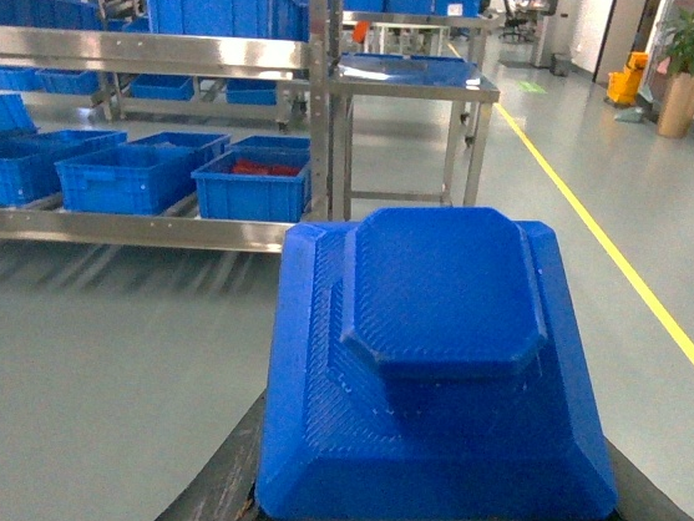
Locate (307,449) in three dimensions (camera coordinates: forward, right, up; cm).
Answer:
(6.1, -0.5, -2.3)

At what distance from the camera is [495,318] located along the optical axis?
60mm

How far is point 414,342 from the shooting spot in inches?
2.32

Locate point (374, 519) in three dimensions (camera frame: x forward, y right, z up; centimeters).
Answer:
(6.9, 0.4, -3.6)

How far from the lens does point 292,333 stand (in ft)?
0.23

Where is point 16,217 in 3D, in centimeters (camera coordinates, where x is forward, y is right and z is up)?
(169.5, -107.8, 13.9)

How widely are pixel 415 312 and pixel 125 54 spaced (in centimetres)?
158.4

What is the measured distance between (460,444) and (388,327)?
0.02 metres

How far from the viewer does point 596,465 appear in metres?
0.06

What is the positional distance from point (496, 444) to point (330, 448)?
2.1 centimetres

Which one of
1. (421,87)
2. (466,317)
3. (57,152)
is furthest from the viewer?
(57,152)

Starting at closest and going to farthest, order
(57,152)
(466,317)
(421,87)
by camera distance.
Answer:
(466,317) < (421,87) < (57,152)

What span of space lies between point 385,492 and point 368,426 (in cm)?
1.0

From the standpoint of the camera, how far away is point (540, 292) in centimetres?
6.5

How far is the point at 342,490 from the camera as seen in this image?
2.51 inches

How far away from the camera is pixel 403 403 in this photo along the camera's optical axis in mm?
61

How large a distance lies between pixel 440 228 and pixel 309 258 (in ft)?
0.06

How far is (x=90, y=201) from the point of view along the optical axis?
1.72m

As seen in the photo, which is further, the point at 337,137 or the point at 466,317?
the point at 337,137

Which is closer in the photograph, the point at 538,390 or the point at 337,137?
the point at 538,390

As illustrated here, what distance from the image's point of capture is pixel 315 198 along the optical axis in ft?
5.68

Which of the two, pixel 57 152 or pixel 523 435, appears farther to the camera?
pixel 57 152

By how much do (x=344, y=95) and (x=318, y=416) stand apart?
1681 mm
